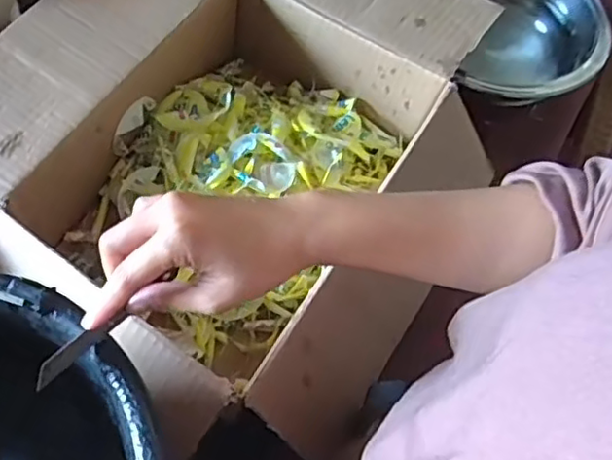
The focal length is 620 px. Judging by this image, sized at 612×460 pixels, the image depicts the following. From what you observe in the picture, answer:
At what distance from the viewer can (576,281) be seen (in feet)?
0.884

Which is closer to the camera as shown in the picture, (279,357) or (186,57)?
(279,357)

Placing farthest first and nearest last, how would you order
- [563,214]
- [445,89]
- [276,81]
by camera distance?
[276,81]
[445,89]
[563,214]

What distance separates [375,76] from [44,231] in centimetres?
35.9

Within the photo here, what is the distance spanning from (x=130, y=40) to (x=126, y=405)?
13.67 inches

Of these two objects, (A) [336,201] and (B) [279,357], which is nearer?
(A) [336,201]

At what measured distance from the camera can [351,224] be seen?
0.347m

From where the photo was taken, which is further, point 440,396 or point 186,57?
point 186,57

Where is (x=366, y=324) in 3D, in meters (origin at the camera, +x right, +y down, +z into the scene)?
(0.045, 0.072, 0.504)

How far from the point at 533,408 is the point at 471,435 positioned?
0.034m

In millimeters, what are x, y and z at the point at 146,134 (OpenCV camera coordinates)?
(-159, -96, 602)

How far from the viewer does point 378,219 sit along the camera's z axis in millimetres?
353

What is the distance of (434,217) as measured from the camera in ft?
1.222

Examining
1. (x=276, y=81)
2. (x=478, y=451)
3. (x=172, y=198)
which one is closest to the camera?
(x=478, y=451)

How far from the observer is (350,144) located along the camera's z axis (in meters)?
0.629

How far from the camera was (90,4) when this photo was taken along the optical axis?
0.550 metres

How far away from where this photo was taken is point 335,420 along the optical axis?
0.498 m

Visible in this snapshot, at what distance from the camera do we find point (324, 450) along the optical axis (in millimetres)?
491

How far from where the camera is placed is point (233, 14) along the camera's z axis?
651 mm

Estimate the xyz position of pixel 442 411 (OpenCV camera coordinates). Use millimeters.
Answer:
(63, 85, 316)

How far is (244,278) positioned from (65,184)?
1.111ft

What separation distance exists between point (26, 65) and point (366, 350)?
0.376 m

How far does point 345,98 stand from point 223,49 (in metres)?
0.147
